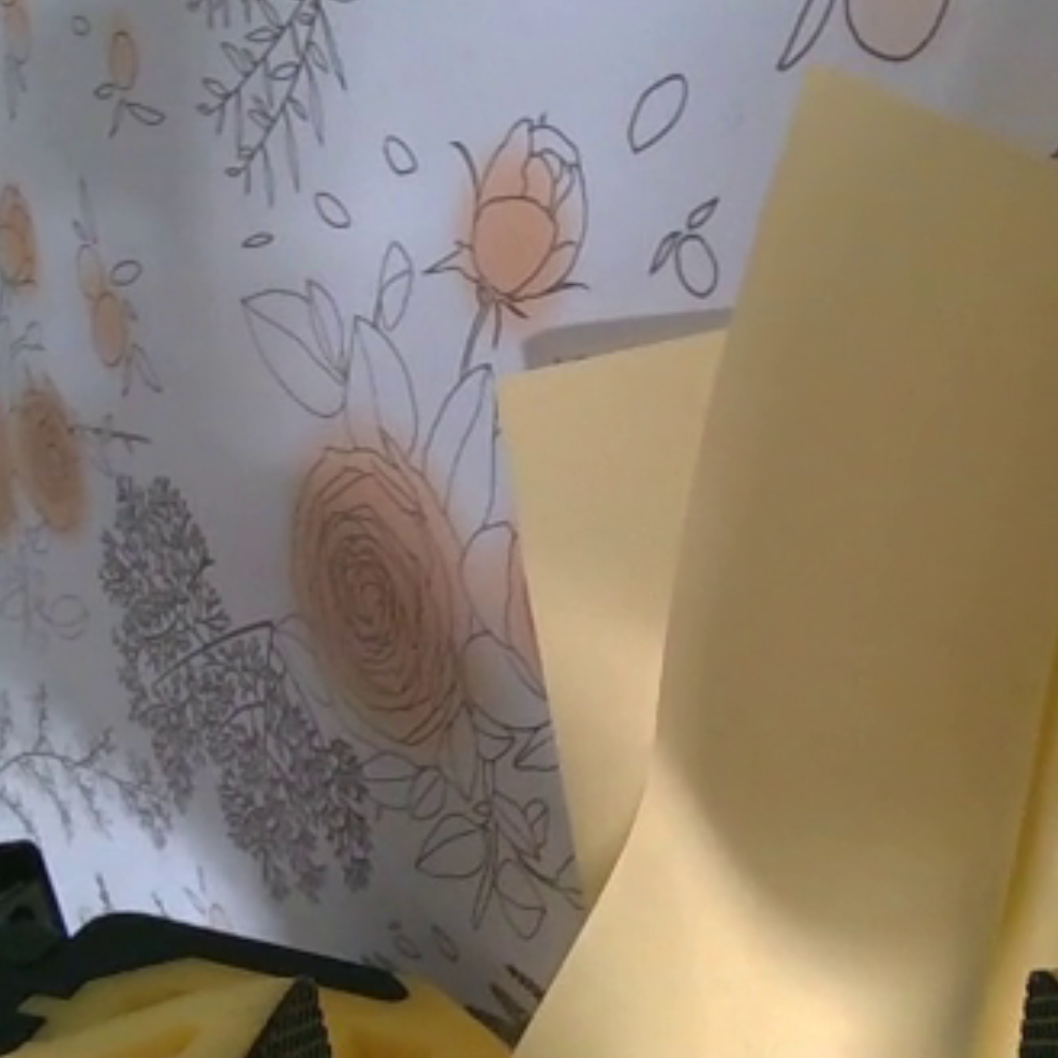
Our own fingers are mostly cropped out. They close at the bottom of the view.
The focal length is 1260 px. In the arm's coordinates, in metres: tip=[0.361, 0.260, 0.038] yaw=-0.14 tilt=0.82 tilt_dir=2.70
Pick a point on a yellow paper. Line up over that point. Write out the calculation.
Yellow paper: at (741, 1053)
Going straight down, the gripper lands at: (826, 941)
Gap right in the image ≈ -0.010 m
Gap up in the image ≈ -0.017 m
Image right, in the arm's axes = (cos(yaw), sin(yaw)) = (cos(-0.14), sin(-0.14)) = (0.990, -0.140)
Image up, in the arm's axes = (-sin(yaw), cos(yaw)) = (0.140, 0.990)
Move = gap right × image right + gap up × image up = -0.010 × (0.990, -0.140) + (-0.017) × (0.140, 0.990) = (-0.012, -0.015) m
New position = tip + move = (0.361, 0.260) + (-0.012, -0.015) = (0.349, 0.245) m
Distance to move = √((-0.012)² + (-0.015)²) = 0.019 m
Lined up before the move (within 0.02 m)? 0.019 < 0.02, so yes
